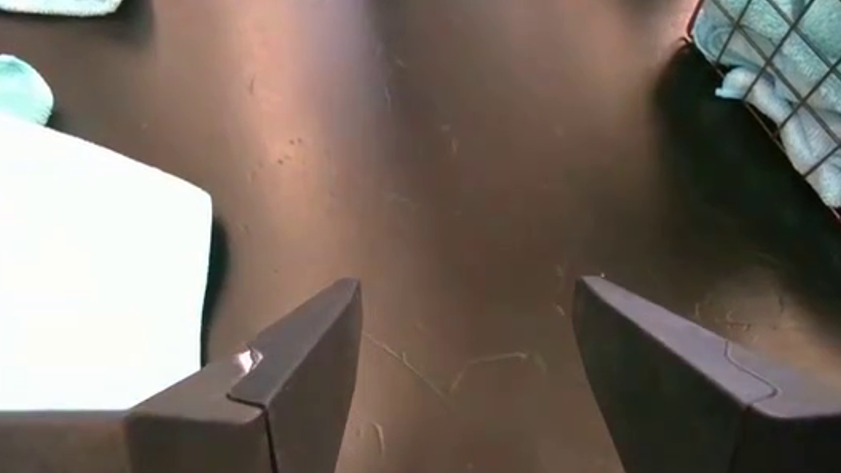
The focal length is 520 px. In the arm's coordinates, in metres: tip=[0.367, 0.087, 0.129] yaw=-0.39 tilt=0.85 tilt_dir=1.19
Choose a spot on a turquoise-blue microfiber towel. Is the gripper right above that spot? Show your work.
Turquoise-blue microfiber towel: pixel (0, 86)
Spot straight below the gripper: (458, 403)
Error right in the image: about -0.228 m
Error up in the image: about 0.143 m
Image right, in the arm's axes = (cos(yaw), sin(yaw)) = (cos(-0.39), sin(-0.39)) = (0.925, -0.380)
Image up, in the arm's axes = (-sin(yaw), cos(yaw)) = (0.380, 0.925)
Move = error right * image right + error up * image up = -0.228 * (0.925, -0.380) + 0.143 * (0.380, 0.925) = (-0.157, 0.219) m
Target = tip + move = (0.367, 0.087) + (-0.157, 0.219) = (0.210, 0.306) m
Length of the move = sqrt((-0.157)^2 + 0.219^2) = 0.269 m
Lined up (within 0.02 m)? 0.269 >= 0.02, so no
